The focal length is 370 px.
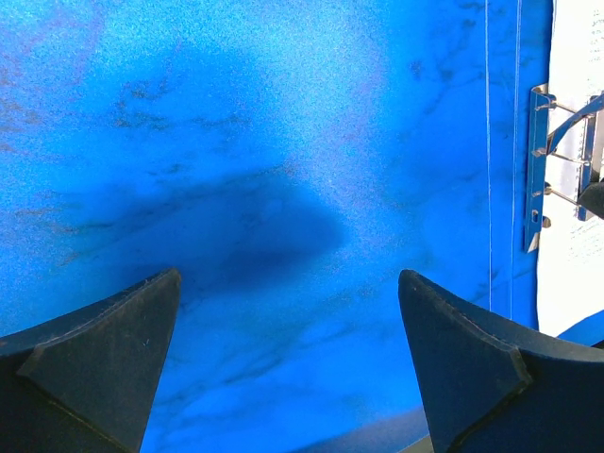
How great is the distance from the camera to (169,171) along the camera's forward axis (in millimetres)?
138

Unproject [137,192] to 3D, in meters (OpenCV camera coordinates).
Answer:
(-0.062, -0.014, 0.136)

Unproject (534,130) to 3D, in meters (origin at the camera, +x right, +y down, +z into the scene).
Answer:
(0.121, -0.053, 0.193)

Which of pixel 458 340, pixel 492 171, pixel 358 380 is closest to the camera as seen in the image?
pixel 458 340

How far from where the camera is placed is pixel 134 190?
0.136 metres

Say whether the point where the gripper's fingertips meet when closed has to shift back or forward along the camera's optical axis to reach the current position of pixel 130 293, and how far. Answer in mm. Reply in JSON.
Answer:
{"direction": "back", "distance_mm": 35}

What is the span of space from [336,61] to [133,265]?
11.3 centimetres

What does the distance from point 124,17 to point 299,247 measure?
0.108 meters

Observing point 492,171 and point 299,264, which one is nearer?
point 299,264

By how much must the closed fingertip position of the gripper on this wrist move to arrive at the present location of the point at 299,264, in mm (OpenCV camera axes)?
(4, -3, 24)

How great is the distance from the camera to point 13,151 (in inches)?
4.65

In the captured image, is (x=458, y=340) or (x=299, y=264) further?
(x=299, y=264)

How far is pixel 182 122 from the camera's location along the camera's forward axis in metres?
0.133

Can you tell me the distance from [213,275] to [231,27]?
9.6 centimetres

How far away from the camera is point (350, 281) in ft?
0.616

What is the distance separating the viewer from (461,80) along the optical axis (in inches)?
6.63

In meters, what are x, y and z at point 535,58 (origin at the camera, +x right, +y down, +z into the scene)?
(0.113, -0.085, 0.179)

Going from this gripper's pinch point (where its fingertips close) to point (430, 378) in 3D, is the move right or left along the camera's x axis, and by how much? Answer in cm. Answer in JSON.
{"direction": "right", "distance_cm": 4.5}

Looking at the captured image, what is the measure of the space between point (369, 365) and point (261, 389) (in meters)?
0.065

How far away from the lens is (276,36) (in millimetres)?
134

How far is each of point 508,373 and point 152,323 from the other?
0.339 feet

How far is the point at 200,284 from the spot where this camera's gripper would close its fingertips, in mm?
40

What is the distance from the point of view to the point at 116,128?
0.126 m

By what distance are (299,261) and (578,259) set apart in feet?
0.692

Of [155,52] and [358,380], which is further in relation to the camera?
[358,380]

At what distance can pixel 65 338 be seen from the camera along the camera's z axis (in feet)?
0.262

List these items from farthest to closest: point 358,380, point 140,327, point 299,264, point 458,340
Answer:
point 358,380 → point 299,264 → point 140,327 → point 458,340
